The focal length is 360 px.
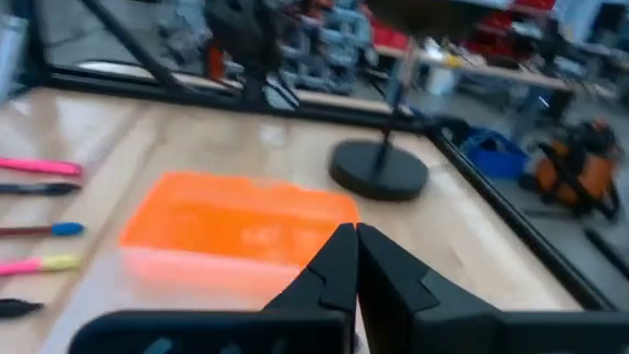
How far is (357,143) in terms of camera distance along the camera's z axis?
57.2 centimetres

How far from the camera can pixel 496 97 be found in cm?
386.5

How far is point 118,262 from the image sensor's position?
1.032ft

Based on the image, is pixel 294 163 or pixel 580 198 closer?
pixel 294 163

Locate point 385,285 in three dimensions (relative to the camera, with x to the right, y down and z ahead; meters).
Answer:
(0.014, 0.022, 0.072)

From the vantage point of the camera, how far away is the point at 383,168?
0.510 meters

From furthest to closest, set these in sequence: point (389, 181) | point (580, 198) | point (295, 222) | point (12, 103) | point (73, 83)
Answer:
point (580, 198), point (73, 83), point (12, 103), point (389, 181), point (295, 222)

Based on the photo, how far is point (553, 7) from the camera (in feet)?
11.112

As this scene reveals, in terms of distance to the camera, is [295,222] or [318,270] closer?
[318,270]

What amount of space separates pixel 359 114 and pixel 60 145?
494 millimetres

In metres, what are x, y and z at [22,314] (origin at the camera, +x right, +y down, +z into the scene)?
(-0.210, 0.099, 0.259)

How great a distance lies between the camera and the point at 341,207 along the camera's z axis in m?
0.421

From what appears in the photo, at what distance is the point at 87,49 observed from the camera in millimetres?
2826

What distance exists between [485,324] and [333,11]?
7.269ft

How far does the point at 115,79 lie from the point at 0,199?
353mm

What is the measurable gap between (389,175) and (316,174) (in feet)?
0.335

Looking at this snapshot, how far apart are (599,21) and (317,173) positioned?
4.214m

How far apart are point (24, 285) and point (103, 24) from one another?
0.457 metres

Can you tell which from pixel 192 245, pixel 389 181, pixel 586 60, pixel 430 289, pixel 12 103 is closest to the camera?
pixel 430 289

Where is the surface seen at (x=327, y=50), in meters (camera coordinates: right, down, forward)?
(0.080, -0.753, 2.128)

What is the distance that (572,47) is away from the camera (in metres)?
3.192

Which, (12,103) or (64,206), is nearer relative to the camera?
(64,206)

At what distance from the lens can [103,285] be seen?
0.290 metres
